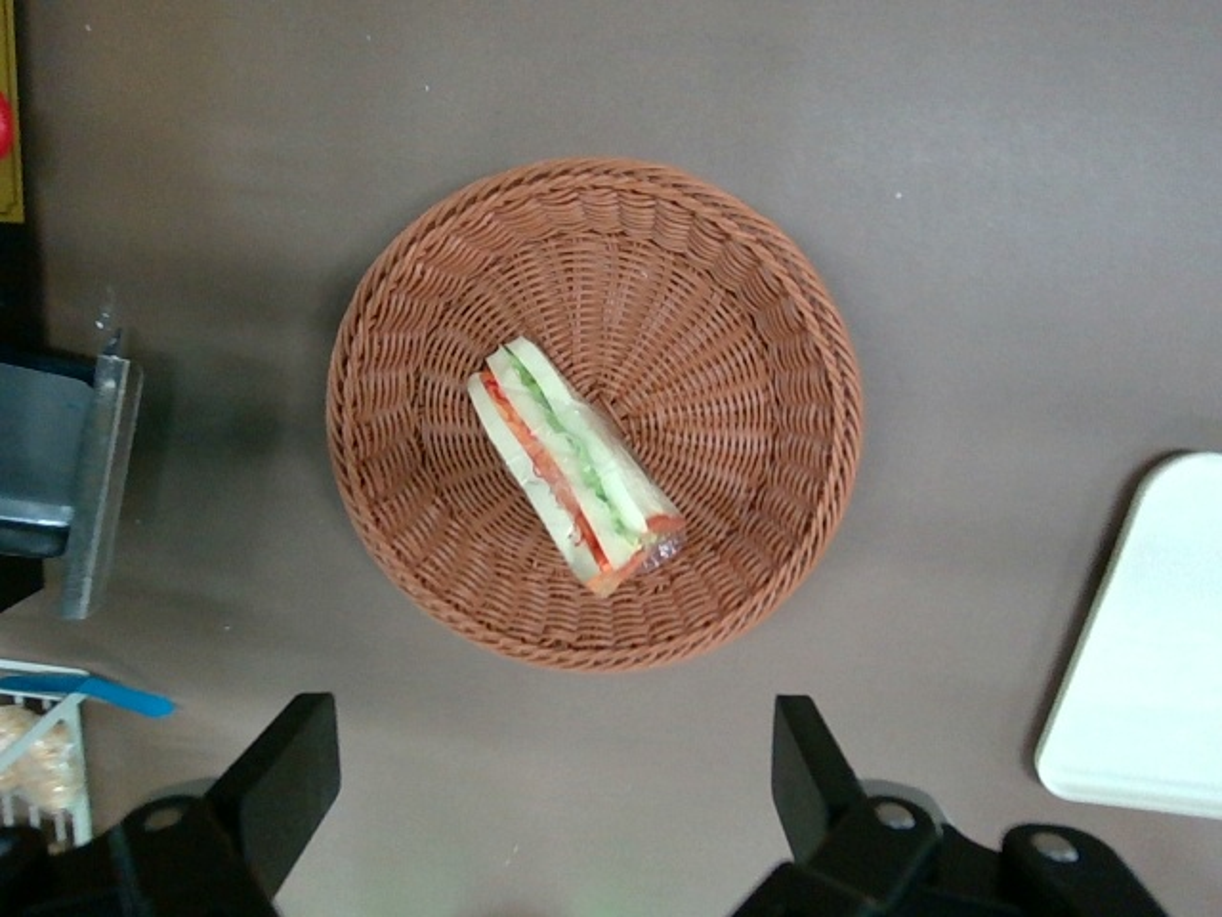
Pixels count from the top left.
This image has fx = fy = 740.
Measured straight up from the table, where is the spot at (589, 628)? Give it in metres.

0.04

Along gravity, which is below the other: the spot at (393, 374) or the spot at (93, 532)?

spot at (393, 374)

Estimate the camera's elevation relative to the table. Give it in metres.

0.44

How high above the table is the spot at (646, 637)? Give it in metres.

0.05

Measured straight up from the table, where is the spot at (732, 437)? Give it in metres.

0.02

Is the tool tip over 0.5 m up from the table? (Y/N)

N

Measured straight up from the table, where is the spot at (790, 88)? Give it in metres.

0.00

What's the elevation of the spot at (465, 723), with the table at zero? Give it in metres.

0.00

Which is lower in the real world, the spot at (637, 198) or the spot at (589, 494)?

spot at (637, 198)

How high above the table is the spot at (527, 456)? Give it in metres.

0.08

